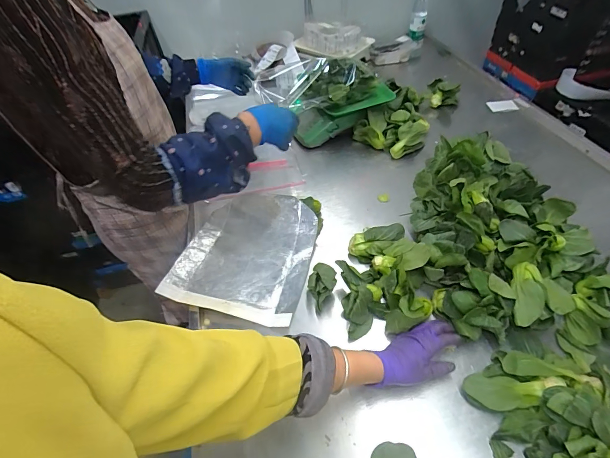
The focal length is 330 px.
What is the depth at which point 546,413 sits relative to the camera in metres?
0.476

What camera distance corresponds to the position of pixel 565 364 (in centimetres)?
52.7

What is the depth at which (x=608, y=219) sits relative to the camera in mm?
774

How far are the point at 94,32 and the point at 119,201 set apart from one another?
0.301 m

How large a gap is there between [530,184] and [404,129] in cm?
36.8

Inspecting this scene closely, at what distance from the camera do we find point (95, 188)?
0.652 meters

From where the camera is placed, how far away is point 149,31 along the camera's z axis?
1056 mm

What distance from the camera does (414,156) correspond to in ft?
3.197

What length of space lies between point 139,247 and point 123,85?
1.149 feet

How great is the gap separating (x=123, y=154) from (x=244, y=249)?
331mm

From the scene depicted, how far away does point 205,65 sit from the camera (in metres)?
0.880

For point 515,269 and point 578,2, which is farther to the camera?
point 578,2

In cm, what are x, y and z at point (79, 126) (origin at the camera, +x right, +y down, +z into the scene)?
(-30.8, -14.0, 45.7)

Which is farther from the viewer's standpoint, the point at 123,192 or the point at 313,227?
the point at 313,227

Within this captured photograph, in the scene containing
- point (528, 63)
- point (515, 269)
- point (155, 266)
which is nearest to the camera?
point (515, 269)

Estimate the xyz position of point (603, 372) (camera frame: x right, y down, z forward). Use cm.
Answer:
(45.8, 22.0, 51.2)

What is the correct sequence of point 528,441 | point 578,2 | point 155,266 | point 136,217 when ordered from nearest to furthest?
point 528,441 < point 136,217 < point 155,266 < point 578,2

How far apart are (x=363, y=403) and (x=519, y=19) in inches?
69.84

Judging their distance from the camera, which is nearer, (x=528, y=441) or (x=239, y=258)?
(x=528, y=441)

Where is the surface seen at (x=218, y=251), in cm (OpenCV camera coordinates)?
(-19.4, 5.0, 75.0)

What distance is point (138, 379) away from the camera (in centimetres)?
22.2

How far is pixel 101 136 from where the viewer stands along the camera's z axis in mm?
466

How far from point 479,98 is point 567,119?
1.333 ft
